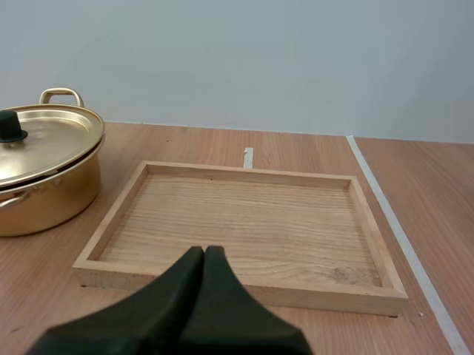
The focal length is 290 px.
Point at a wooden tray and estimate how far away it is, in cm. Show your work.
Location: (298, 233)
Edge pixels: (101, 222), (386, 247)
Apparent size = sqrt((386 - 101)^2 + (247 - 222)^2) = 286 px
Real size: about 26.0 cm
Distance = focal length * real size / apparent size = 290 * 26.0 / 286 = 26.4 cm
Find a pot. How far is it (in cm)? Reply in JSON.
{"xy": [52, 143], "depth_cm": 28.3}
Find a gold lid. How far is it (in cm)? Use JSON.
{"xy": [63, 131], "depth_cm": 30.6}
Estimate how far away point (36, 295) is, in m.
0.232
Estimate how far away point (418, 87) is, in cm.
42.3
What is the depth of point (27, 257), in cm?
26.2
